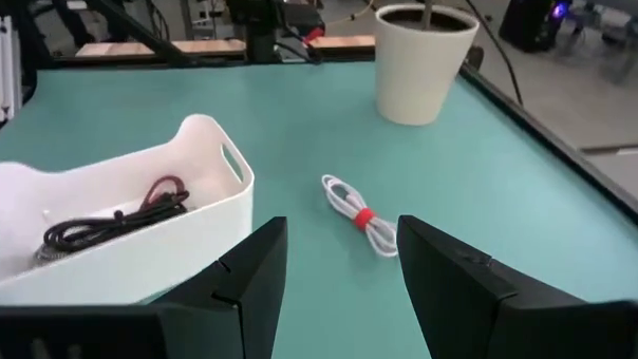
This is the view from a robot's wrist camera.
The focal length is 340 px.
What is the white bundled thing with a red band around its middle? A coiled white cable
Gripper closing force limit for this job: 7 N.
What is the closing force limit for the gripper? The gripper's closing force limit is 7 N.
which is nearer, the surface at (576, 51) or the white rounded plastic tray at (209, 194) The white rounded plastic tray at (209, 194) is closer to the camera.
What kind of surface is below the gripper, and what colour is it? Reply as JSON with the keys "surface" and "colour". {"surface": "tabletop", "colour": "teal green"}
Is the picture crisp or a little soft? A little soft
